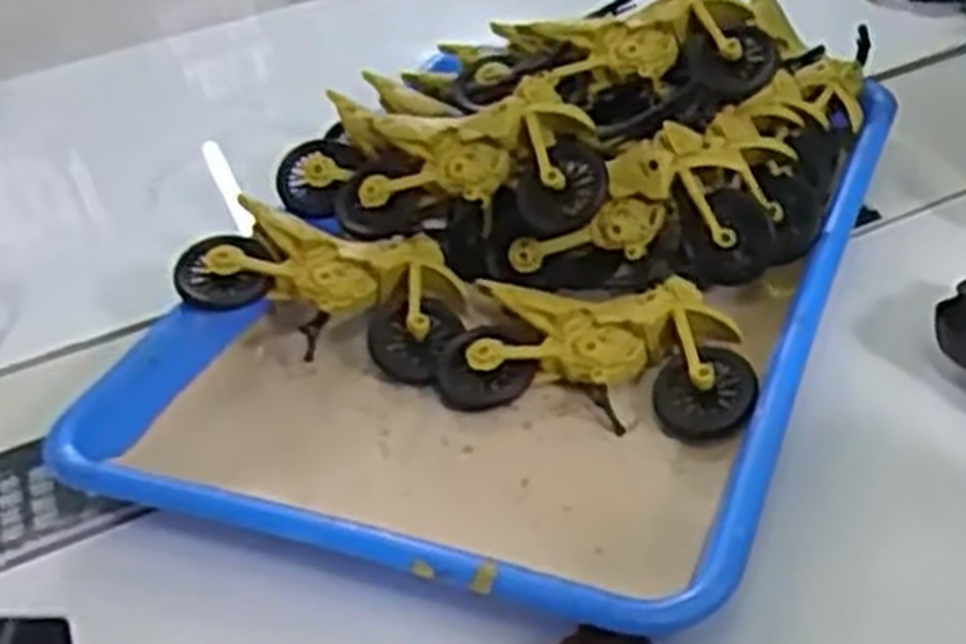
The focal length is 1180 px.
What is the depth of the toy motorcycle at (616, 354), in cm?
45.3
